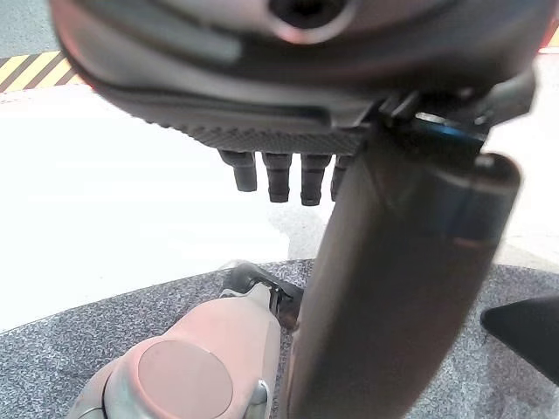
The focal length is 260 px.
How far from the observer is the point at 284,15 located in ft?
0.149

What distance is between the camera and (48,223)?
48.6cm

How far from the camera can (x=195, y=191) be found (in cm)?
51.4

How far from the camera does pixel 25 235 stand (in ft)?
1.575

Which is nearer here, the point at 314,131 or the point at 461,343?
the point at 314,131

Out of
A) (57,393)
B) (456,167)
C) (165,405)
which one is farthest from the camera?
(57,393)

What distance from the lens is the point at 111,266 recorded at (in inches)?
19.07

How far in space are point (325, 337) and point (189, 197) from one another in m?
0.487

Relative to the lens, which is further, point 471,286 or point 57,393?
point 57,393

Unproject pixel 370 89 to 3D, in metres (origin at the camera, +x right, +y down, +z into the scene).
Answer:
(0.017, -0.028, 0.056)

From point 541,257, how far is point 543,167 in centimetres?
20.5

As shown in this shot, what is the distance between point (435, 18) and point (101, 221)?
1.934 ft

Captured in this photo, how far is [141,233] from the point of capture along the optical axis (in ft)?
1.634

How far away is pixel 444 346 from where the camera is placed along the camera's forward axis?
0.217 ft

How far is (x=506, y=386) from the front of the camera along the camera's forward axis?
1.660 feet

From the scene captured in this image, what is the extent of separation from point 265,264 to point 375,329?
1.470 ft

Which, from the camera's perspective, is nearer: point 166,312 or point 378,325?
point 378,325

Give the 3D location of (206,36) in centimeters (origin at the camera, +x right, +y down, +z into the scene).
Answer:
(-1.5, -3.3, 4.8)

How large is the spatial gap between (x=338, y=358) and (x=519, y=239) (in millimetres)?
682

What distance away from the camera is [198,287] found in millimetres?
492

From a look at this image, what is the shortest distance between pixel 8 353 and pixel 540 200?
1.086m

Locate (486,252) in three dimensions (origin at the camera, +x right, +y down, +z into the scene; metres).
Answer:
(0.041, 0.007, 0.055)

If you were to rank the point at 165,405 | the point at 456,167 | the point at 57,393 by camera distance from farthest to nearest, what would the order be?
1. the point at 57,393
2. the point at 165,405
3. the point at 456,167
